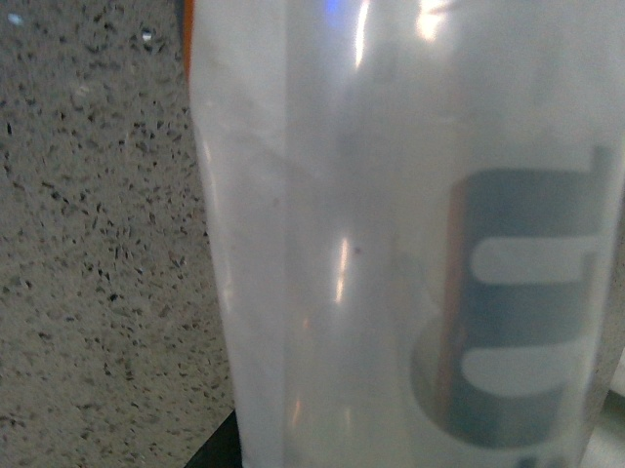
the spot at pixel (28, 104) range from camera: 97 millimetres
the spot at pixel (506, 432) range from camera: 61 millimetres
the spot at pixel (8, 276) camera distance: 102 millimetres
